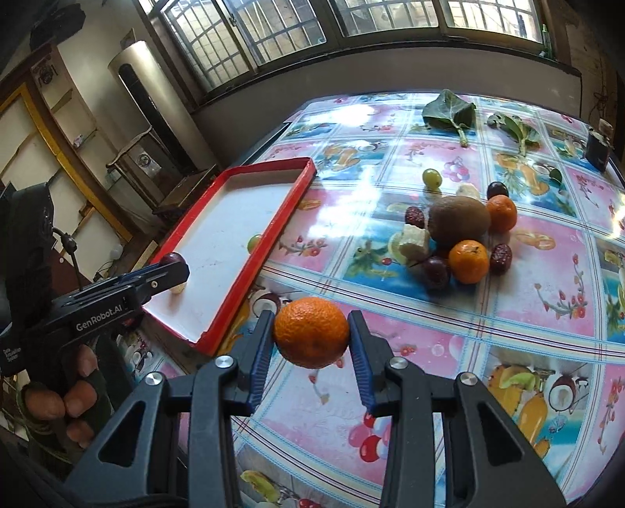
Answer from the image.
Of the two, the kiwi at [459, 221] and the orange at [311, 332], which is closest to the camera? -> Should be the orange.
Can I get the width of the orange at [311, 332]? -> Approximately 3.4 centimeters.
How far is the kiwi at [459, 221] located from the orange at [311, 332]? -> About 15.7 centimeters apart.
